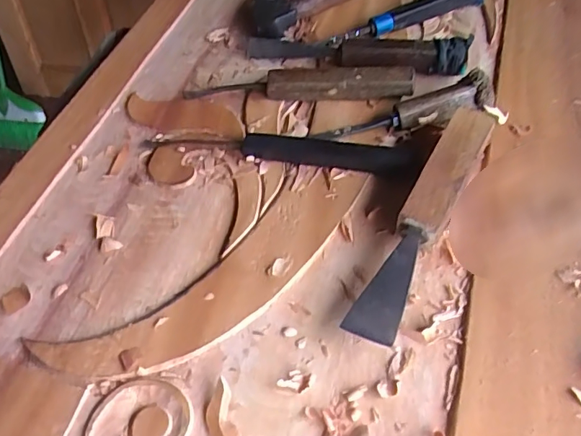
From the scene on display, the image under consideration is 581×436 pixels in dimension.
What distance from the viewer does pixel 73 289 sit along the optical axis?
390mm

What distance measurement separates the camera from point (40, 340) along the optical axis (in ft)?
1.194

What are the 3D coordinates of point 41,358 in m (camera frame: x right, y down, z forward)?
(-0.172, 0.097, 0.354)

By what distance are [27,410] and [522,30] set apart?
1.853 feet

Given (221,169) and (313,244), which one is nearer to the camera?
(313,244)

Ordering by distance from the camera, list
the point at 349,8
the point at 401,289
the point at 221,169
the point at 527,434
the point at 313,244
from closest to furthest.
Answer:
1. the point at 527,434
2. the point at 401,289
3. the point at 313,244
4. the point at 221,169
5. the point at 349,8

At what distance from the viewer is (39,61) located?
5.879 feet

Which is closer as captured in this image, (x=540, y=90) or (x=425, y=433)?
(x=425, y=433)

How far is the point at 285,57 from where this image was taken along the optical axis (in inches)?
20.92

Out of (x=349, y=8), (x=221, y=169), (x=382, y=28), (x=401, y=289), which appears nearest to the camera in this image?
(x=401, y=289)

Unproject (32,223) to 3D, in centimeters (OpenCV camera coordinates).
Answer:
(-21.9, 0.5, 43.3)

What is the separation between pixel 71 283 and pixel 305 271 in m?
0.181

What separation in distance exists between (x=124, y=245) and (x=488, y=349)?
11.13 inches

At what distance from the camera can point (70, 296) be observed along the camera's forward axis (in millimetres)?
386

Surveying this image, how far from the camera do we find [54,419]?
12.89 inches

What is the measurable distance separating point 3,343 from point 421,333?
0.295 metres

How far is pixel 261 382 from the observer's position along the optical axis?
0.341m

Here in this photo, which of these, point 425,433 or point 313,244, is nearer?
point 425,433

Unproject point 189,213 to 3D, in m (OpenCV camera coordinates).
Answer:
(-0.085, -0.004, 0.428)

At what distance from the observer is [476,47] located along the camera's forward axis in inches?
20.87

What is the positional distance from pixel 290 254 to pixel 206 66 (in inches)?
10.06

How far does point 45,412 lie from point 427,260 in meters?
0.284

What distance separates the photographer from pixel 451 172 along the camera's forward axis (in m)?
0.395
